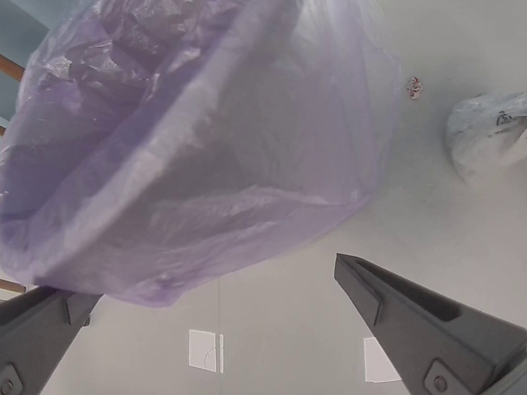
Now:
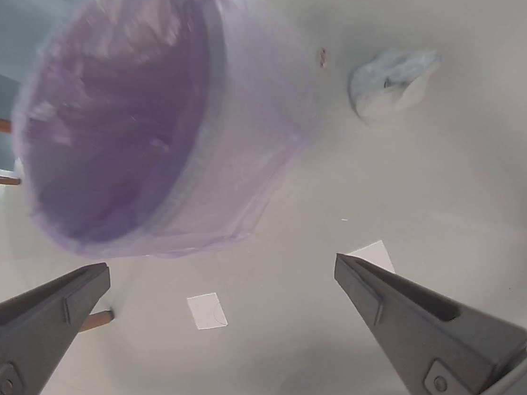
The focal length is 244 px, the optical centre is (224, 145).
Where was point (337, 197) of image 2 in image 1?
[404, 269]
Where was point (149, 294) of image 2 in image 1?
[133, 316]
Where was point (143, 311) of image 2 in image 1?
[120, 332]
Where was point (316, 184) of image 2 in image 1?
[380, 245]
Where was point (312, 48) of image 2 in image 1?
[404, 76]
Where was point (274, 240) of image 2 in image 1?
[303, 305]
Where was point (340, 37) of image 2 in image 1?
[438, 67]
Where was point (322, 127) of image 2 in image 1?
[403, 172]
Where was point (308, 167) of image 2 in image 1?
[375, 220]
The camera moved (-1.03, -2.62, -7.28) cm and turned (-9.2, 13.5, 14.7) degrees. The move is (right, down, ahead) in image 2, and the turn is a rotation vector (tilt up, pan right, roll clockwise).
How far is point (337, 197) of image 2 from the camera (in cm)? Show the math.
In image 1: (404, 269)
Lens distortion: too large to triangulate
Depth: about 30.3 cm
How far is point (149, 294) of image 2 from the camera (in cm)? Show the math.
In image 1: (133, 316)
Lens distortion: too large to triangulate
Depth: about 38.4 cm
